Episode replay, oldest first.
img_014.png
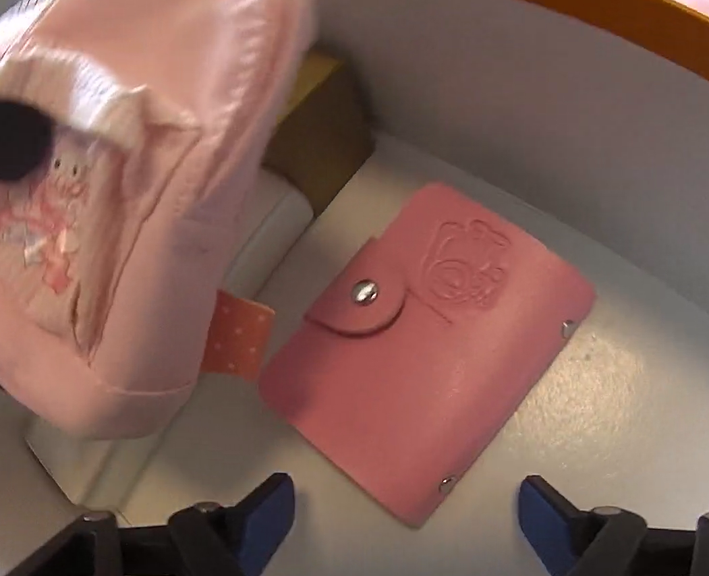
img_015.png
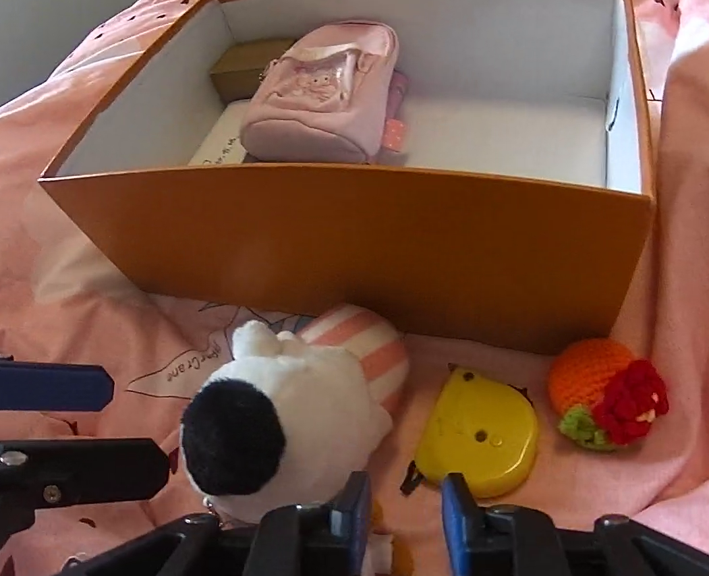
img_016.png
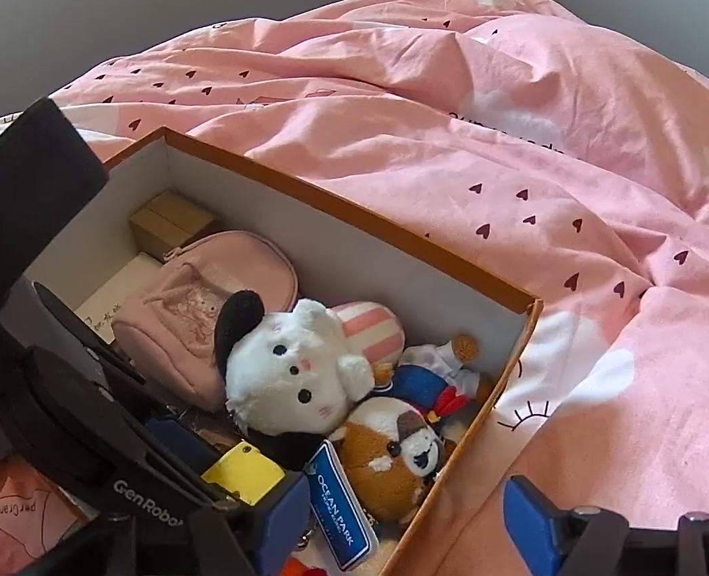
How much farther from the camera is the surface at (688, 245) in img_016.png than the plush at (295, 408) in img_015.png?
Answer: 20.4 cm
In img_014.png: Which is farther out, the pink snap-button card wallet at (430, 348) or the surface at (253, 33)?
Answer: the pink snap-button card wallet at (430, 348)
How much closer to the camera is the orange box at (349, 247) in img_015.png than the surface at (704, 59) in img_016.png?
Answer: 112.7 cm
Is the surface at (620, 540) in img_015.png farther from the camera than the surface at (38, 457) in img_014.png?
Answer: no
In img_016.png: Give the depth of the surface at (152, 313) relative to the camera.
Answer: 29.9 cm
